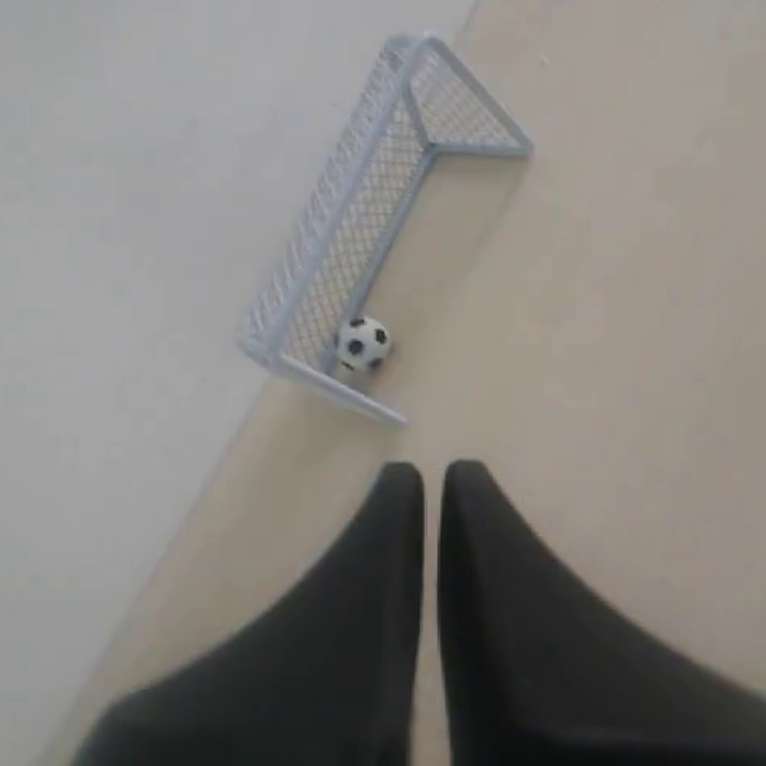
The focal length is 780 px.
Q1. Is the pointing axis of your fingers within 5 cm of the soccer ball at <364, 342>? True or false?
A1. False.

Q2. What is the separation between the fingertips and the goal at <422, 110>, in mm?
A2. 446 mm.

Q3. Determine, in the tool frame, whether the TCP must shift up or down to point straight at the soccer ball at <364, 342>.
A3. Down.

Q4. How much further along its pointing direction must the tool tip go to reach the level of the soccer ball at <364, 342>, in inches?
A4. 15.0 in.

